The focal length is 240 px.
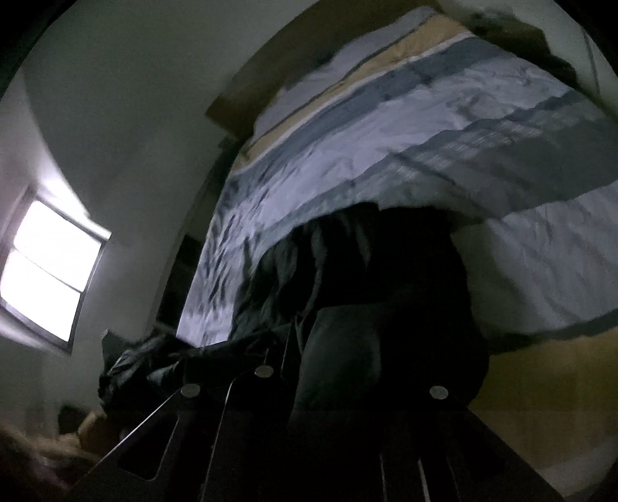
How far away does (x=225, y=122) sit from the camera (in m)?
1.614

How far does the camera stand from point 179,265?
5.512 feet

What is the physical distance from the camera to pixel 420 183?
1.349 ft

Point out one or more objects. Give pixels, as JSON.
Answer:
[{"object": "bright window", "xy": [50, 267]}]

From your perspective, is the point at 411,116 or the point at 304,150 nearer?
the point at 411,116

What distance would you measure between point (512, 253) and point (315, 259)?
297 millimetres

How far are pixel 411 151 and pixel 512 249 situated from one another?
325 mm

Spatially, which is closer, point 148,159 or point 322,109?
point 322,109

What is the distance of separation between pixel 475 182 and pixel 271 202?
70.4 cm

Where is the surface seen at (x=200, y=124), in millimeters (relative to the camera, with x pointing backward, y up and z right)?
(-1621, 1200, -966)

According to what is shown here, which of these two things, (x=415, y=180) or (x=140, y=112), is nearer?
(x=415, y=180)

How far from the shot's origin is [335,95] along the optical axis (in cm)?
94.4

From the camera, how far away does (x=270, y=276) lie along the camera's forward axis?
463 millimetres

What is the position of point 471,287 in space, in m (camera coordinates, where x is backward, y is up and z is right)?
(-0.274, -0.033, 0.220)

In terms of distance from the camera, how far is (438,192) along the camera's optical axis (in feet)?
1.220

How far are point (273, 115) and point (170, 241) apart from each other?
4.025 feet

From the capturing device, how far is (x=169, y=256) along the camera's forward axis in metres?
1.625

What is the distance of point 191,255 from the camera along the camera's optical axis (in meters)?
1.773
